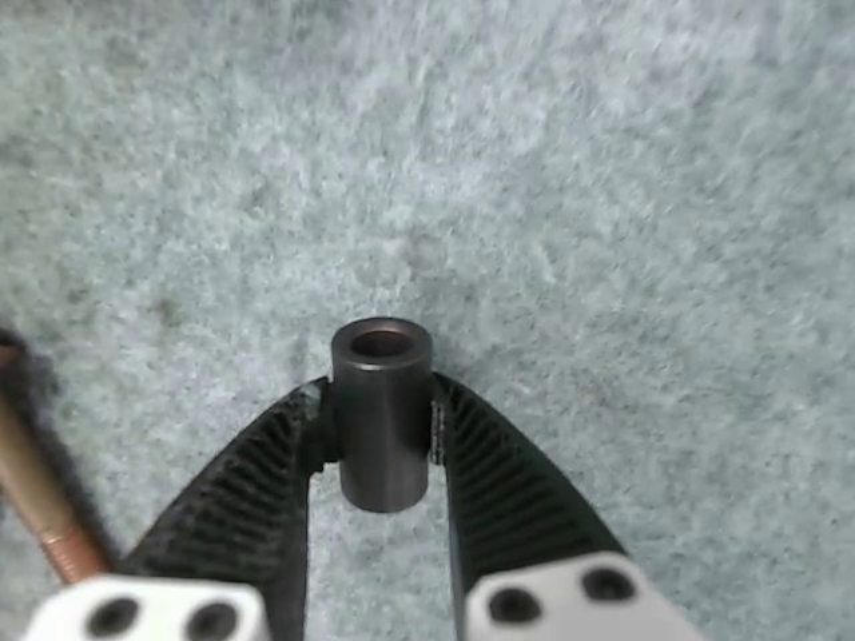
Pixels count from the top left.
Along its longest axis, the sleeve @ (384, 381) measures 41 mm.
The physical width of the sleeve @ (384, 381) comes out to 19 mm.
